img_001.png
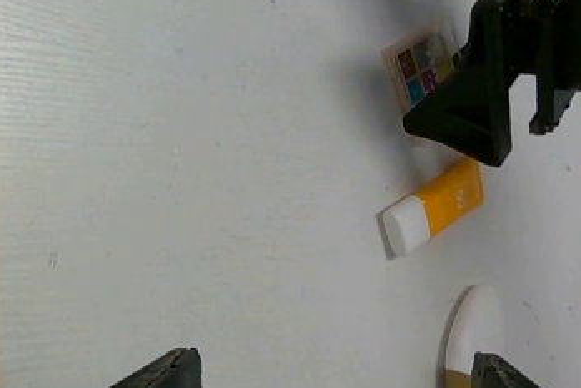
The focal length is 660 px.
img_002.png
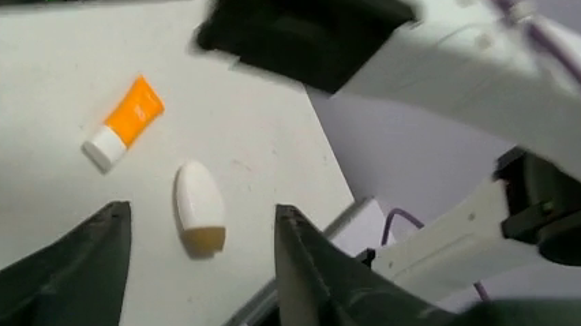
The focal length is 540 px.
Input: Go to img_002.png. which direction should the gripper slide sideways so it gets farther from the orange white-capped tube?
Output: right
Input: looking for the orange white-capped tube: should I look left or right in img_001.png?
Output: right
